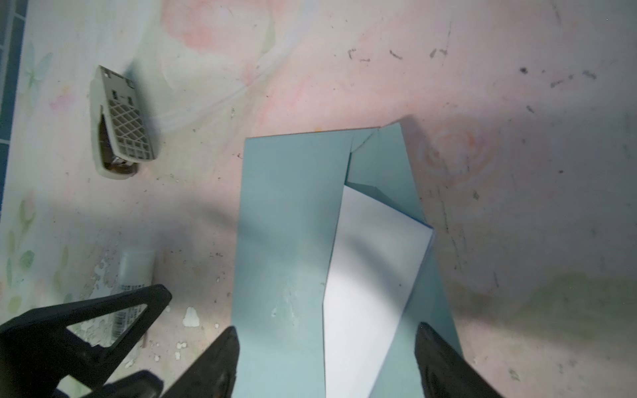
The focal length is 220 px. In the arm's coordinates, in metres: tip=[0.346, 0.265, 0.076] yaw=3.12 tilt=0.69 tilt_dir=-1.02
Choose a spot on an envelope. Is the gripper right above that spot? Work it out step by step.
Envelope: at (297, 167)
Where the gripper would land: (356, 301)
Offset right in the picture: about -0.044 m
Offset up in the picture: about 0.086 m
Picture right, in the arm's axes = (cos(yaw), sin(yaw)) = (cos(3.12), sin(3.12)) = (-1.000, 0.022)
Picture up, in the arm's axes = (-sin(yaw), cos(yaw)) = (-0.022, -1.000)
Move = offset right * picture right + offset up * picture up = -0.044 * (-1.000, 0.022) + 0.086 * (-0.022, -1.000) = (0.042, -0.087) m
New position = tip + move = (0.346, 0.265) + (0.042, -0.087) = (0.388, 0.178) m
Length of the move = sqrt(0.042^2 + (-0.087)^2) = 0.097 m
Lined up (within 0.02 m)? 0.097 >= 0.02, so no
